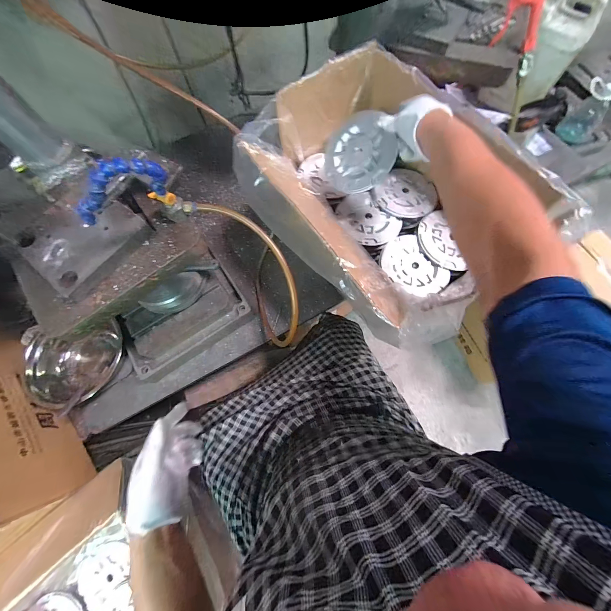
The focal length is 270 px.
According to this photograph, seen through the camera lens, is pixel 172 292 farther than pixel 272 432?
Yes

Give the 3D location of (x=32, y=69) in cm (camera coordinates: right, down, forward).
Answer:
(-69.5, -60.1, 67.5)

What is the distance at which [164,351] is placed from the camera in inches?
24.61

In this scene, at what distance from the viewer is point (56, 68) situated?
70.4 cm

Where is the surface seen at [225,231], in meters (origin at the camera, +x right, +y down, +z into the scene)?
(-0.231, -0.214, 0.763)

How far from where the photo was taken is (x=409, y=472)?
0.23 meters

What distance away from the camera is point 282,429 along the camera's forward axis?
52.0cm

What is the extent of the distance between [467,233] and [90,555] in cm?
100.5

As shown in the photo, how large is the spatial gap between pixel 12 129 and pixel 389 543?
2.408 feet

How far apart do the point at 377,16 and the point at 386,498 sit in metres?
0.90

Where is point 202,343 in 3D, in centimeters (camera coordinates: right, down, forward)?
(-25.2, 9.4, 64.5)

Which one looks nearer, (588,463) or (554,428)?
(588,463)

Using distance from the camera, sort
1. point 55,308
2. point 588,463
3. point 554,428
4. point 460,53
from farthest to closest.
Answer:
1. point 460,53
2. point 55,308
3. point 554,428
4. point 588,463

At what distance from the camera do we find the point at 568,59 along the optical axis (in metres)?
0.70

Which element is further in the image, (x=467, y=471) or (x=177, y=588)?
(x=177, y=588)

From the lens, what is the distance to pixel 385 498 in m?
0.23

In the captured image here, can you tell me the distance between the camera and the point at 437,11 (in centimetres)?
52.8

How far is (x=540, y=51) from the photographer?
0.74m

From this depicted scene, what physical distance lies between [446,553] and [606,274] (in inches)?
49.50

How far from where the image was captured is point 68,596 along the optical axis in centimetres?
58.5

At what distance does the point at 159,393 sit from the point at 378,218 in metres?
0.66

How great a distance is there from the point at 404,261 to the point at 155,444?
20.29 inches

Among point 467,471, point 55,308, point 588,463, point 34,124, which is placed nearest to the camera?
point 588,463
